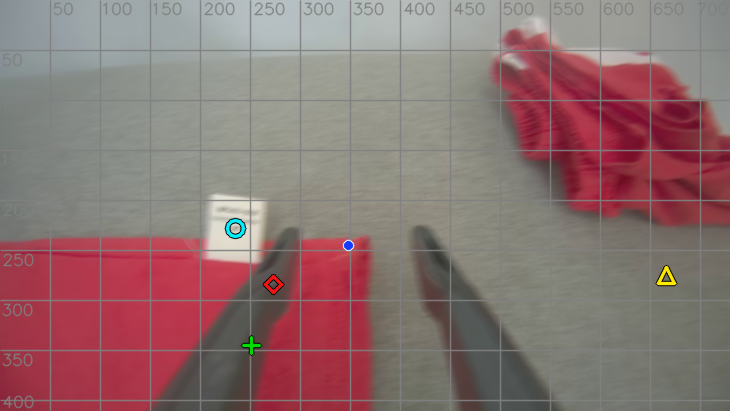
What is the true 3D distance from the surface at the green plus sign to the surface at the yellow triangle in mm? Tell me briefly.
The distance is about 213 millimetres.
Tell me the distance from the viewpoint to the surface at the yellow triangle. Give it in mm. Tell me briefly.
I'd say 149 millimetres.
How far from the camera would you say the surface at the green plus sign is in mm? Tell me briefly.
67 millimetres.
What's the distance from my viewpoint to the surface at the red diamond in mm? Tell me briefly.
That's 83 millimetres.
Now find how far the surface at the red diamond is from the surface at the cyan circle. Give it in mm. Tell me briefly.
Best guess: 66 millimetres.
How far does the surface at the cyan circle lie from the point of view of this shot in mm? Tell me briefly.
Somewhere near 135 millimetres.
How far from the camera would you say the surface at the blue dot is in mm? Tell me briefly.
Approximately 147 millimetres.
